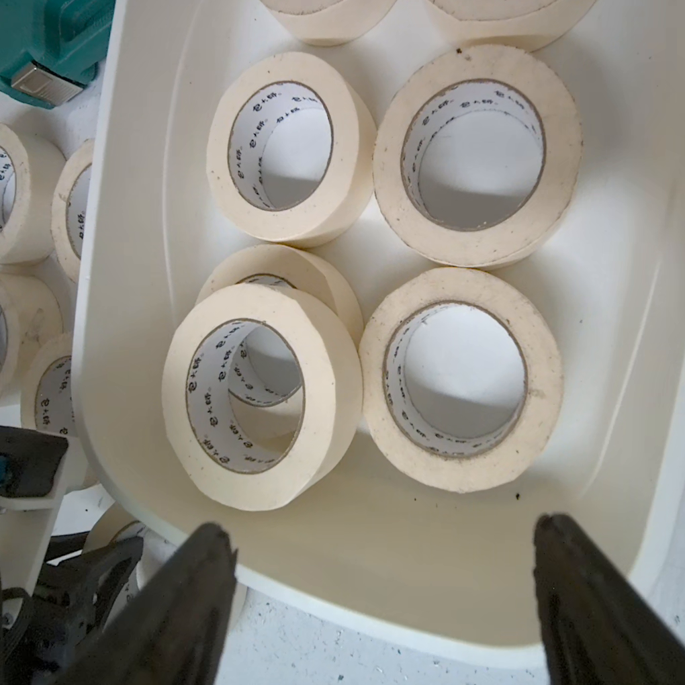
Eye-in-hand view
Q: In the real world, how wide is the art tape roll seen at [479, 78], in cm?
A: 11.1 centimeters
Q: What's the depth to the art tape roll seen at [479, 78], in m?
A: 0.251 meters
